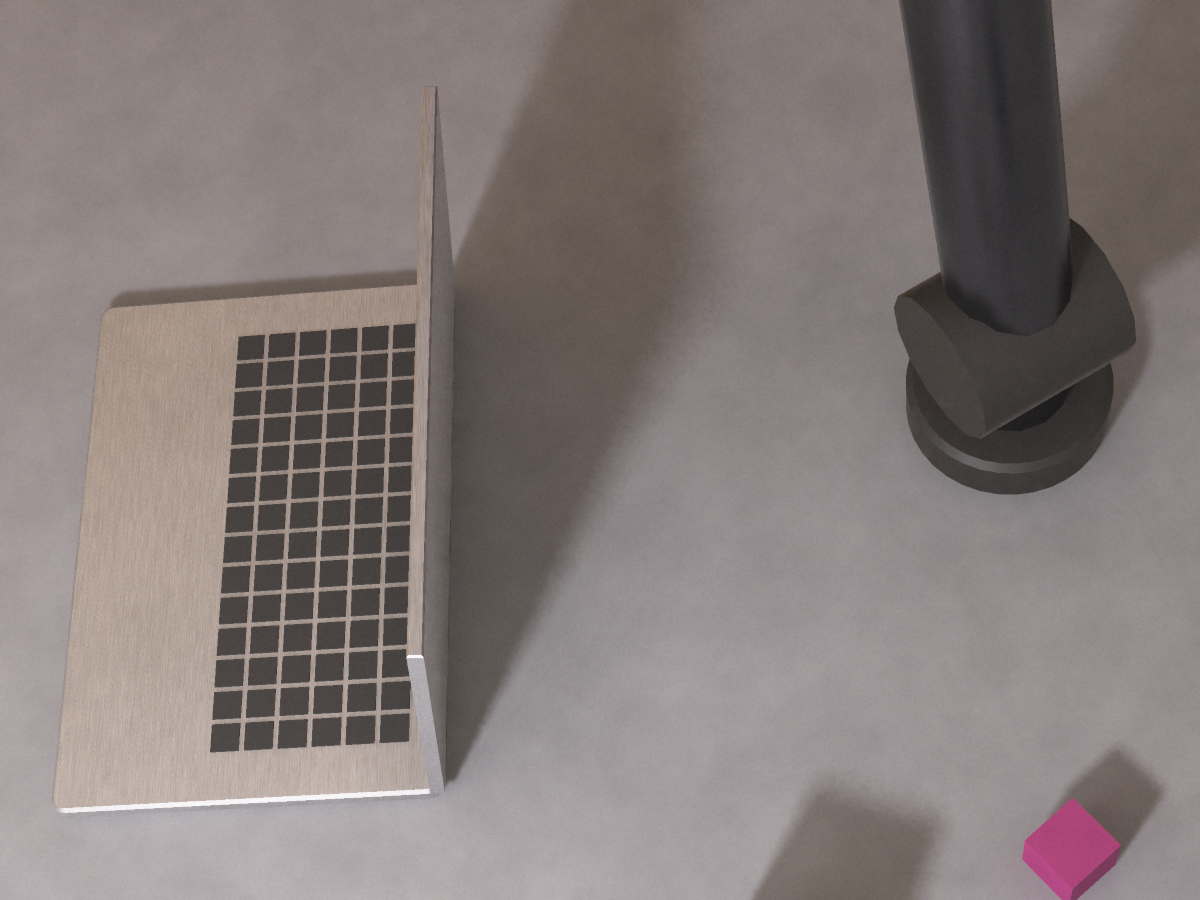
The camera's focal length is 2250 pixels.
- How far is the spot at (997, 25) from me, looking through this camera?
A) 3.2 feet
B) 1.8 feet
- A)
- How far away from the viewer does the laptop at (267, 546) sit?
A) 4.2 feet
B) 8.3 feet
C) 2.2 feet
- A)
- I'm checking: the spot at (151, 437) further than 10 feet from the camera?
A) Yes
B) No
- B)
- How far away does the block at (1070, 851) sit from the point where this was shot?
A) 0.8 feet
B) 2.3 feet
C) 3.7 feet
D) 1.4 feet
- C)
